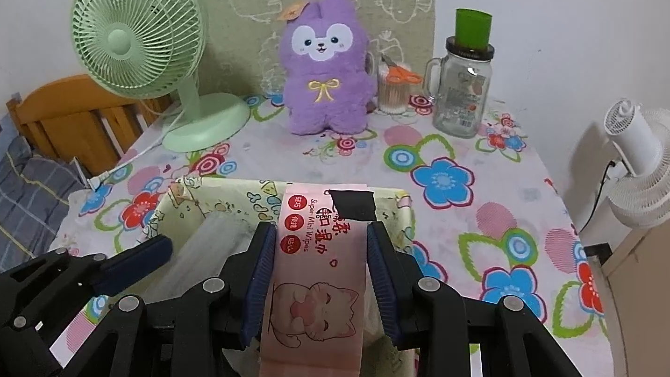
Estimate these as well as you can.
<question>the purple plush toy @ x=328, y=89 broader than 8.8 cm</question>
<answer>Yes</answer>
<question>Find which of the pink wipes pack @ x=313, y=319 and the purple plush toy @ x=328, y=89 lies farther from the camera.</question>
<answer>The purple plush toy</answer>
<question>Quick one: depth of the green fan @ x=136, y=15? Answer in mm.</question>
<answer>Approx. 259 mm</answer>
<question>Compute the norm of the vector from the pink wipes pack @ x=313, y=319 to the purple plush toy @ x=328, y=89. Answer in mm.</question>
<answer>Approx. 337 mm</answer>
